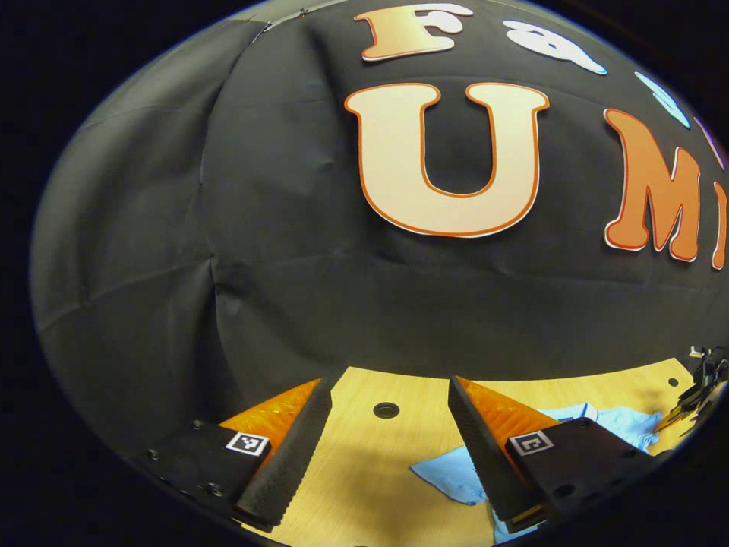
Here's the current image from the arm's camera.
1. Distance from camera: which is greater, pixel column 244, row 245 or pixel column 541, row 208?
Pixel column 244, row 245
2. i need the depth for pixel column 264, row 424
Around 8.8 cm
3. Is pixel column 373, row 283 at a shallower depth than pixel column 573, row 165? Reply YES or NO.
NO
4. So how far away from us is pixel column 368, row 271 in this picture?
Around 45.9 cm
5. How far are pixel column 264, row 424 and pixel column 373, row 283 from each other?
Around 38.6 cm
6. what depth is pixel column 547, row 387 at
Around 40.4 cm
